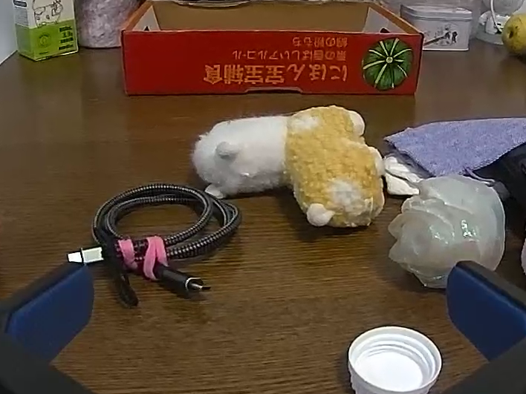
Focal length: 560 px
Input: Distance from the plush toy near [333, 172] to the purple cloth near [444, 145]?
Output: 116 mm or so.
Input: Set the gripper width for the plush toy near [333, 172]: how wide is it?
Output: My estimate is 62 mm.
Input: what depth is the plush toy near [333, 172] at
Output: About 331 mm from the camera.
